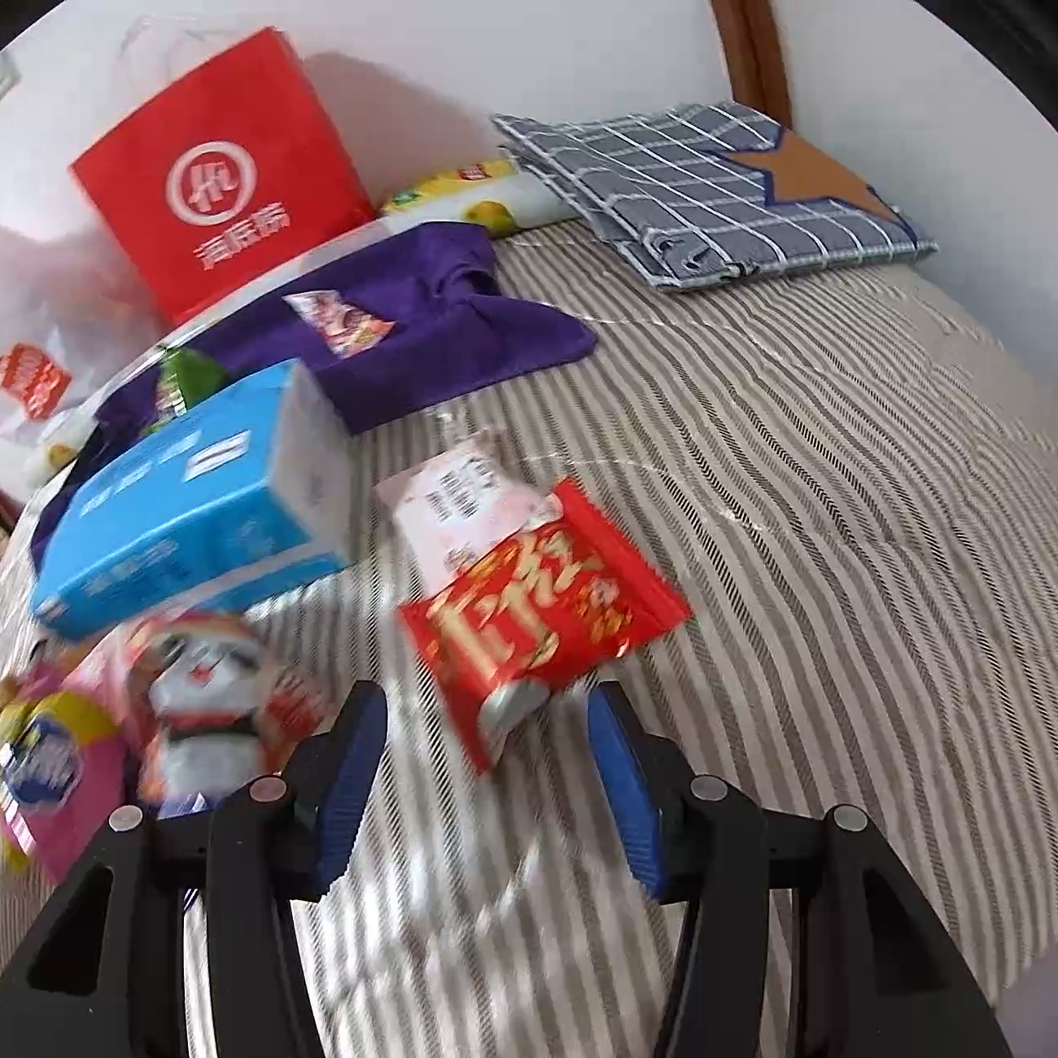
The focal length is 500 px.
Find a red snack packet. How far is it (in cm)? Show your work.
Location: (561, 596)
Edges: (442, 688), (632, 544)
Span in pixels = sqrt((632 - 442)^2 + (688 - 544)^2) = 238 px
Actual span: about 6.2 cm
Distance from the camera = focal length * actual span / span in pixels = 500 * 6.2 / 238 = 13.0 cm
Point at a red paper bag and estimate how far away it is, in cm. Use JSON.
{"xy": [231, 174], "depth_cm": 29.4}
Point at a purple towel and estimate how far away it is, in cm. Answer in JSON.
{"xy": [456, 339], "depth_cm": 21.0}
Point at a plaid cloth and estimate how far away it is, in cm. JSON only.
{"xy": [656, 185], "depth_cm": 26.7}
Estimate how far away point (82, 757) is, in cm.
12.5
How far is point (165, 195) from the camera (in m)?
0.29
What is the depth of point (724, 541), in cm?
14.8
